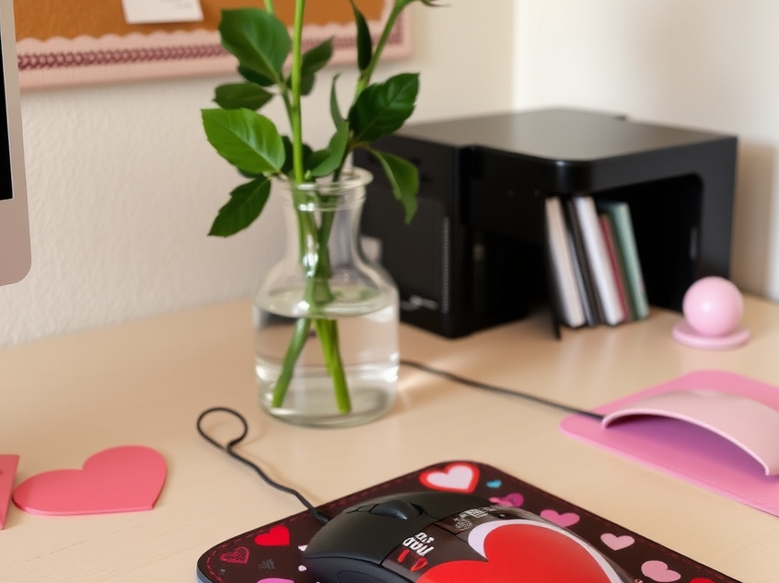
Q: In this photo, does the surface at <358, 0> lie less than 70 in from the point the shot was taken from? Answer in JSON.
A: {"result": true}
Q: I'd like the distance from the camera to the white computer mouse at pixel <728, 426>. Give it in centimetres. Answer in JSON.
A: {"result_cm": 69.0}
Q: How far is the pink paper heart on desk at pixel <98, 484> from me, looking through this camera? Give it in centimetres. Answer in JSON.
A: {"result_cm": 67.1}
